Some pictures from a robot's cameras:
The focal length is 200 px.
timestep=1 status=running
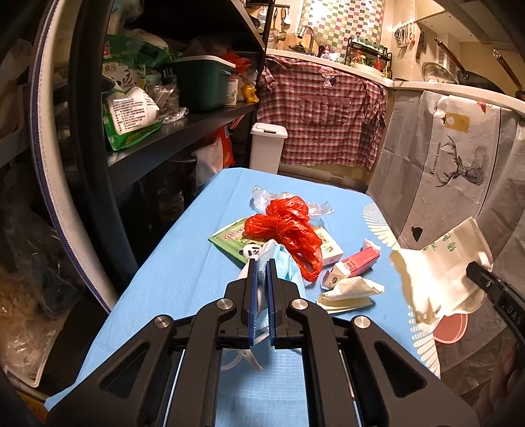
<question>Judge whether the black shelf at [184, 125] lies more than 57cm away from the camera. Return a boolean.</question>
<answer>false</answer>
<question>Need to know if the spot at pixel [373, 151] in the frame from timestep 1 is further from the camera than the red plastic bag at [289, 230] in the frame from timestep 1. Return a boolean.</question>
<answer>true</answer>
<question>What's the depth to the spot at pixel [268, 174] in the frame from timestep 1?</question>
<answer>58.5cm</answer>
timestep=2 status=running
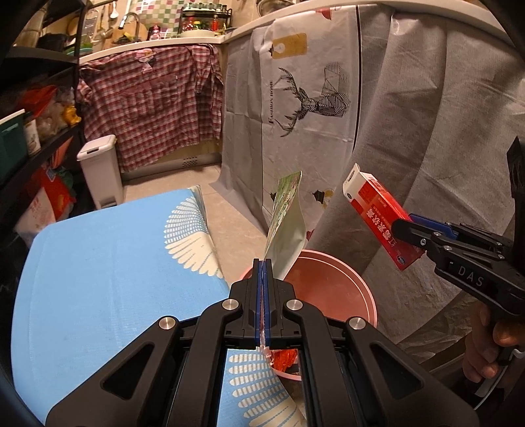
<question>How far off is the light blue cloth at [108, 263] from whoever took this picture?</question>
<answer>26.9cm</answer>
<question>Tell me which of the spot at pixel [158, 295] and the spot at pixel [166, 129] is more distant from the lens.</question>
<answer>the spot at pixel [166, 129]</answer>
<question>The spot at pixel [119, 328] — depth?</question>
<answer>19.0cm</answer>
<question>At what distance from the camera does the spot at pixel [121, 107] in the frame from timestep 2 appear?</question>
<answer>74.9cm</answer>
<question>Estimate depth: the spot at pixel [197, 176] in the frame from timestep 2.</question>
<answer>118.5cm</answer>
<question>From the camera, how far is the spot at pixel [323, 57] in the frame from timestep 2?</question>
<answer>31.8cm</answer>
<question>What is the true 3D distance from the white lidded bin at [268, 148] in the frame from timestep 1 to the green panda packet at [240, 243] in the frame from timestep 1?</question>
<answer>83.5cm</answer>
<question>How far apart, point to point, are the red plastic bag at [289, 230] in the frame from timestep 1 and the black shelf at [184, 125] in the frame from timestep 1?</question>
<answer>28.6cm</answer>
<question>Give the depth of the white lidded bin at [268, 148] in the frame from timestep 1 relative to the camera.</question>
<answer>104.5cm</answer>
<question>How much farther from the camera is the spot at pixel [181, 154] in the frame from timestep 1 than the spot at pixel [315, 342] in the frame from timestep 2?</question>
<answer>51.1cm</answer>
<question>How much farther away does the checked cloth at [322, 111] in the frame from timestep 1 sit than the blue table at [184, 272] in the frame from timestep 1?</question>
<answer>82.1cm</answer>
